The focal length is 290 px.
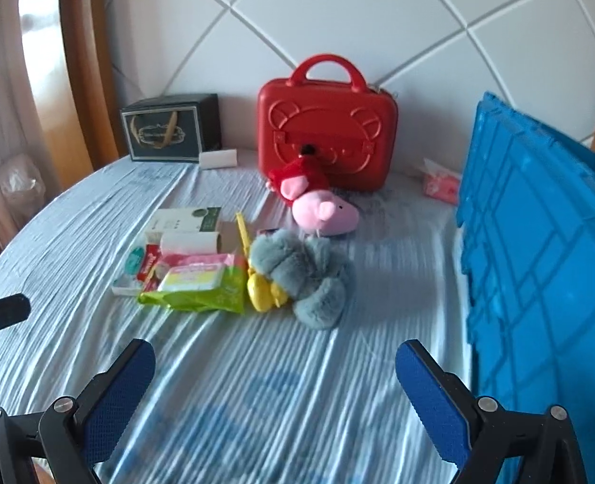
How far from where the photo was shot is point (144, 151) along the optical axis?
0.744 meters

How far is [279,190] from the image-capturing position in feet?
1.838

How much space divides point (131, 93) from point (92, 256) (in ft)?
2.103

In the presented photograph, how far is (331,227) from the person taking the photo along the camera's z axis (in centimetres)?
48.1

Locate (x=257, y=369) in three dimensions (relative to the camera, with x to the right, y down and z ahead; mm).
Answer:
(-47, 156, 334)

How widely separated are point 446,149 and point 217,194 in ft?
1.921

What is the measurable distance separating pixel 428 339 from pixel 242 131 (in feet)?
2.333

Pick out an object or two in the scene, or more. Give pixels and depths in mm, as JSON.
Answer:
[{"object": "yellow toy", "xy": [259, 293], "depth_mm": 374}, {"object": "pink packet", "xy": [440, 186], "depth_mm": 630}, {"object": "dark gift box", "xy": [169, 129], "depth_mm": 673}, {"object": "red carry case", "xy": [326, 130], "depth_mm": 549}, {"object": "grey plush toy", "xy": [304, 276], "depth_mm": 367}, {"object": "pink pig plush", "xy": [321, 207], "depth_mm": 470}]

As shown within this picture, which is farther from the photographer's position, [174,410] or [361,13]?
[361,13]

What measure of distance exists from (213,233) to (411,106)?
556mm

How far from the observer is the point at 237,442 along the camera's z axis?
0.261 meters

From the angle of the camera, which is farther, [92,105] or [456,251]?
[92,105]

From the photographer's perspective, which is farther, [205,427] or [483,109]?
[483,109]

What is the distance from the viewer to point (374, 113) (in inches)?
20.09

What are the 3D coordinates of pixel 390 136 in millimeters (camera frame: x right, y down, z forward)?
(188, -211, 541)

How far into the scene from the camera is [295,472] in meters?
0.238

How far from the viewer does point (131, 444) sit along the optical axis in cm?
23.7

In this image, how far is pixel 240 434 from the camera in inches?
10.56
